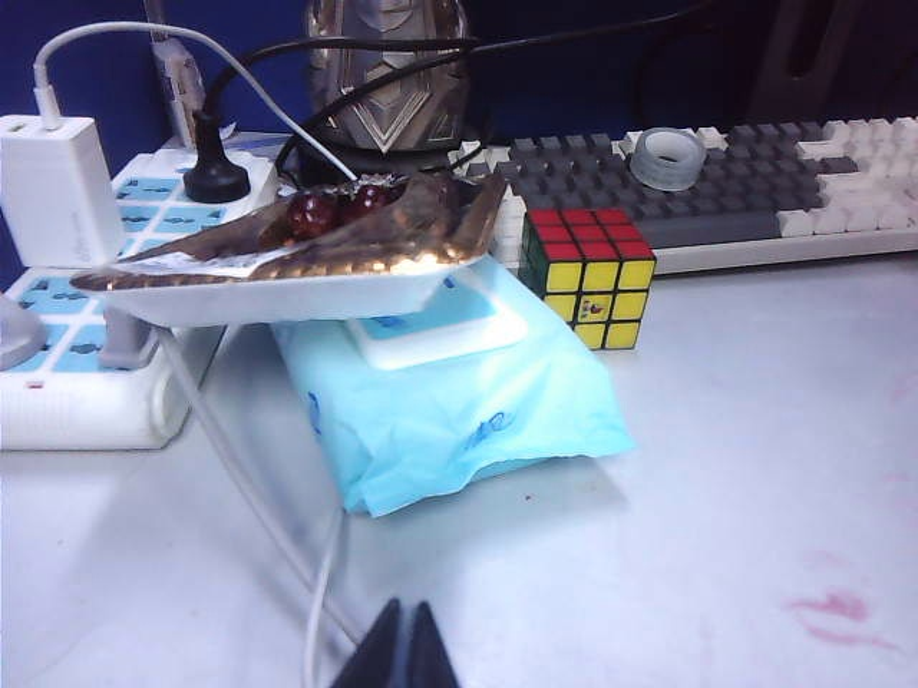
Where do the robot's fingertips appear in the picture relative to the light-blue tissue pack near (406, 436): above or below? below
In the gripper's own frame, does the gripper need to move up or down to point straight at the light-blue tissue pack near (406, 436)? down
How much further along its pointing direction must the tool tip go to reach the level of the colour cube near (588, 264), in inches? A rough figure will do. 9 inches
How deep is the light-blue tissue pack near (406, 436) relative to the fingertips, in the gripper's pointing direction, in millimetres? 129 millimetres
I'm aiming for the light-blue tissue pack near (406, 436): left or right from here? left
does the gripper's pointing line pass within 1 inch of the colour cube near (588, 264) no
